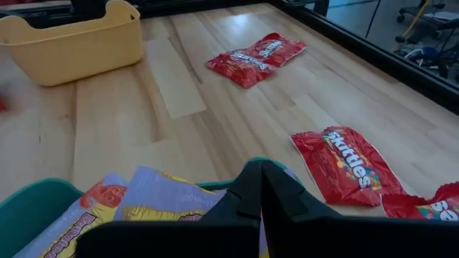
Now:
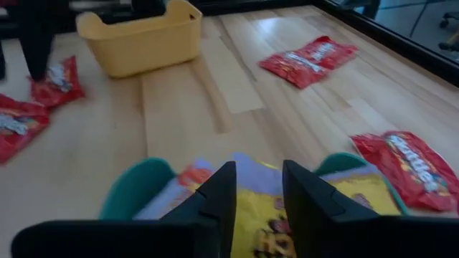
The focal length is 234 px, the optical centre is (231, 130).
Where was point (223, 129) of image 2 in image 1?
[159, 137]
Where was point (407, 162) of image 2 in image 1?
[343, 158]
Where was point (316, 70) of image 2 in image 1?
[263, 68]
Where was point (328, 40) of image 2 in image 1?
[278, 37]
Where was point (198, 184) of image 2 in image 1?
[102, 204]
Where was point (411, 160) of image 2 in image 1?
[346, 156]
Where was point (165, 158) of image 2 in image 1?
[92, 173]
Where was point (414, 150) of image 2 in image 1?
[350, 146]
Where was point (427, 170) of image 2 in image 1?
[361, 164]
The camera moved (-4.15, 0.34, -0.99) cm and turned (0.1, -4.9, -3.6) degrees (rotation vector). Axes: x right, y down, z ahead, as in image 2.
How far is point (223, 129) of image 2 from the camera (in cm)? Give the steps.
In image 1: (159, 137)
Lens distortion: small
Corrected for the turn = (159, 137) rotated by (-0.1, 4.9, 3.6) degrees = (180, 133)
Disparity in x = 180 - 223 = -43 px
Pixels from centre = 180 - 231 = -51 px
Depth = (focal length * move right - pixels from centre * move ahead) / disparity = (234 * (-4.15) - (-51) * (-0.99)) / (-43) = (-971.1 - 50.49) / (-43) = -1021.59 / (-43) = 23.8 cm
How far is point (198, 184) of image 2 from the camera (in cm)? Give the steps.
In image 1: (102, 204)
Lens distortion: small
Corrected for the turn = (102, 204) rotated by (-0.1, 4.9, 3.6) degrees = (123, 194)
Disparity in x = 123 - 198 = -75 px
Pixels from centre = 123 - 231 = -108 px
Depth = (focal length * move right - pixels from centre * move ahead) / disparity = (234 * (-4.15) - (-108) * (-0.99)) / (-75) = (-971.1 - 106.92) / (-75) = -1078.02 / (-75) = 14.4 cm
